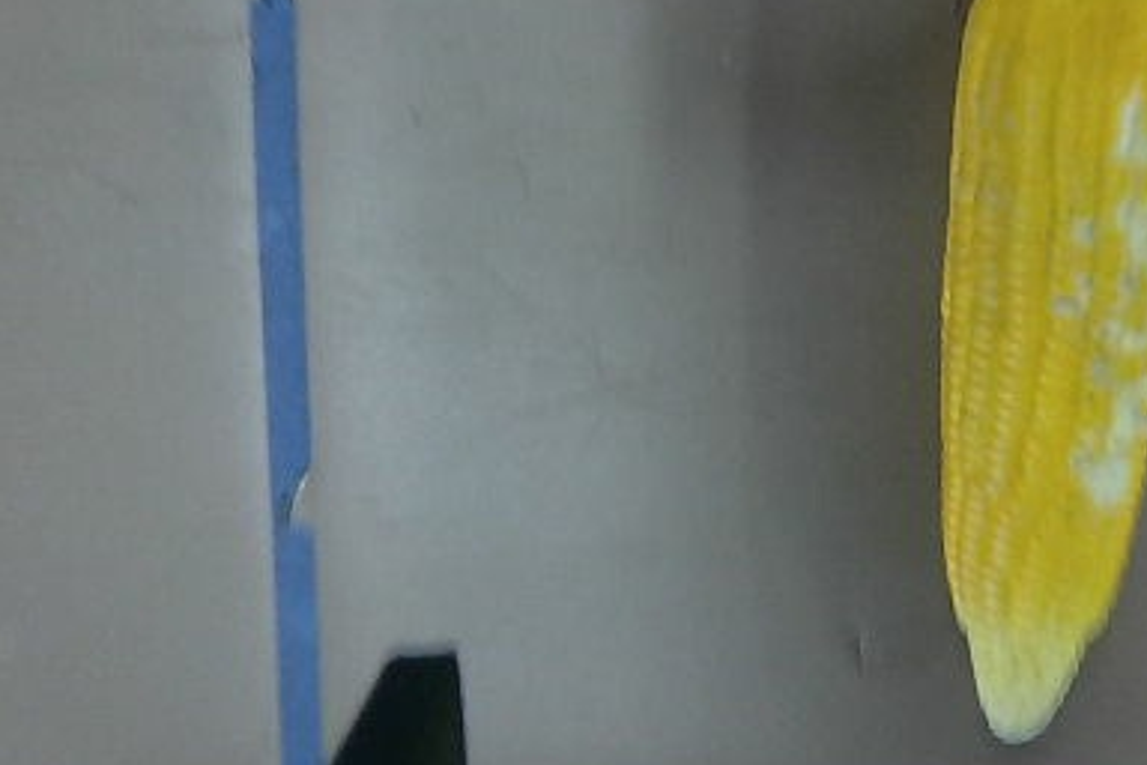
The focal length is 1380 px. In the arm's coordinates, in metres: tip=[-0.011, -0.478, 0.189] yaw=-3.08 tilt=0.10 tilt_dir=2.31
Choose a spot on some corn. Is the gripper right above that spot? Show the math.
Corn: pixel (1079, 70)
Where the gripper would land: (776, 283)
Gap right in the image ≈ 0.058 m
Gap up in the image ≈ 0.055 m
Image right, in the arm's axes = (cos(yaw), sin(yaw)) = (cos(-3.08), sin(-3.08)) = (-0.998, -0.062)
Image up, in the arm's axes = (-sin(yaw), cos(yaw)) = (0.062, -0.998)
Move = gap right × image right + gap up × image up = 0.058 × (-0.998, -0.062) + 0.055 × (0.062, -0.998) = (-0.054, -0.058) m
Goal = tip + move = (-0.011, -0.478) + (-0.054, -0.058) = (-0.065, -0.536) m
Distance to move = √((-0.054)² + (-0.058)²) = 0.079 m
Lined up (within 0.02 m)? 0.079 ≥ 0.02, so no
